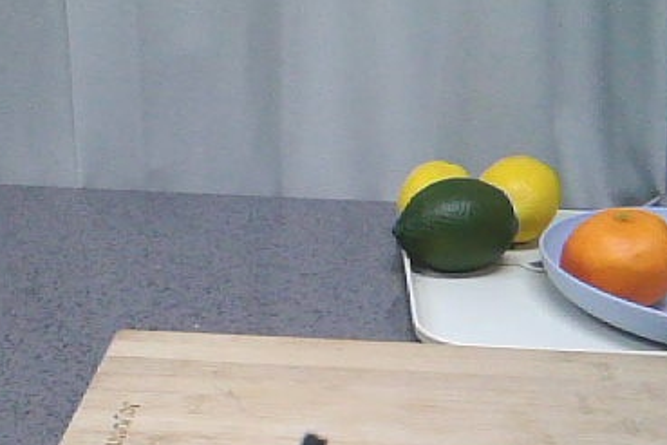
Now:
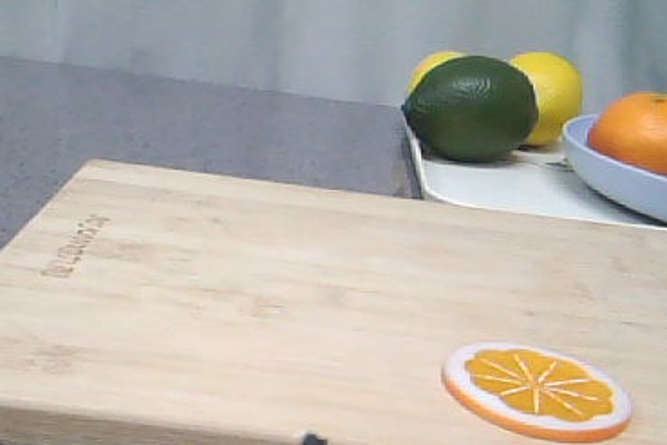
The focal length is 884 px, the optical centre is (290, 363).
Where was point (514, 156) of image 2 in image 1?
[500, 259]
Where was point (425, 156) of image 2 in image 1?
[417, 272]
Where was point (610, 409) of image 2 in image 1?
out of view
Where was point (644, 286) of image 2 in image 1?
[605, 430]
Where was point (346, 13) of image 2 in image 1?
[339, 124]
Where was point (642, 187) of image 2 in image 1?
[610, 307]
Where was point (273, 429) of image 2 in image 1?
out of view
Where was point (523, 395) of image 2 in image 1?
out of view
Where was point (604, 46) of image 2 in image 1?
[582, 132]
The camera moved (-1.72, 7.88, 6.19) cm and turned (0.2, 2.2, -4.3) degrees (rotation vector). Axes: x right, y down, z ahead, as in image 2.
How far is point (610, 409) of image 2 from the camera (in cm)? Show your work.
Match in image 1: out of view, so can't triangulate
Depth by eye ≈ 27.3 cm
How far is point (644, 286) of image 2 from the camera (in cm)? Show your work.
Match in image 1: (605, 430)
Lens distortion: small
Corrected for the turn = (605, 430) rotated by (-0.2, -2.2, 4.3) degrees = (561, 454)
Disparity in y = 454 − 286 = 168 px
Pixels from centre = 454 − 363 = 91 px
Depth = (focal length × move down − pixels from centre × move ahead) / disparity = (884 × 7.88 − 91 × 6.19) / 168 = (6965.92 − 563.29) / 168 = 6402.63 / 168 = 38.1 cm
